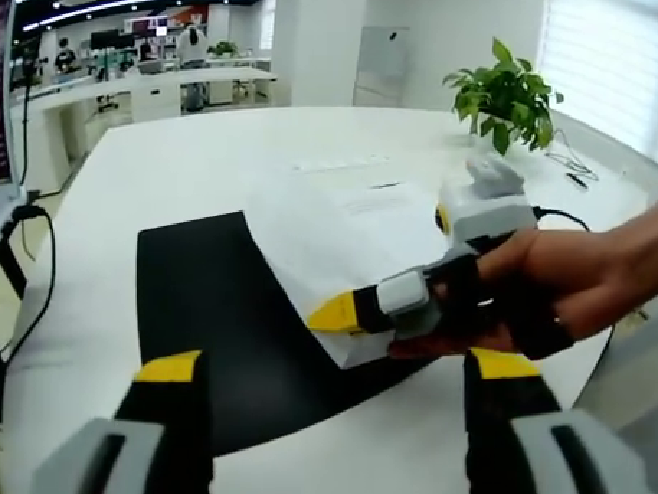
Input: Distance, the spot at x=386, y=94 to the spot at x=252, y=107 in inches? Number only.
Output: 84.0
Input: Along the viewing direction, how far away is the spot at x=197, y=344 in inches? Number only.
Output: 10.1
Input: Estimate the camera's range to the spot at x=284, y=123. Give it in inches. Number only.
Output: 35.0
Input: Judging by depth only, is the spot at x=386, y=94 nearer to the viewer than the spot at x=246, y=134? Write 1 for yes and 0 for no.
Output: 0
